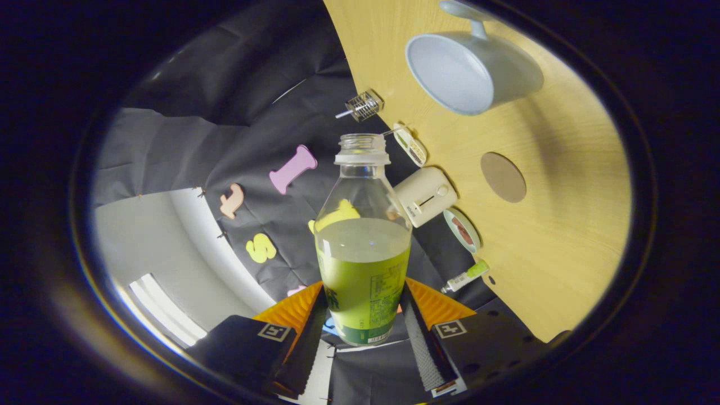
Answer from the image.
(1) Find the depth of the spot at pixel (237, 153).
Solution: 85 cm
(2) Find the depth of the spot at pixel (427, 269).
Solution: 80 cm
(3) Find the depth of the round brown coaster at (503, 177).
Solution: 25 cm
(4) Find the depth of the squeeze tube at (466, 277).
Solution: 53 cm
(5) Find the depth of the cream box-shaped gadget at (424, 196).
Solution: 44 cm
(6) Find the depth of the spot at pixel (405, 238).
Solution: 9 cm
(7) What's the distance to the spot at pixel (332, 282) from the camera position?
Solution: 9 cm
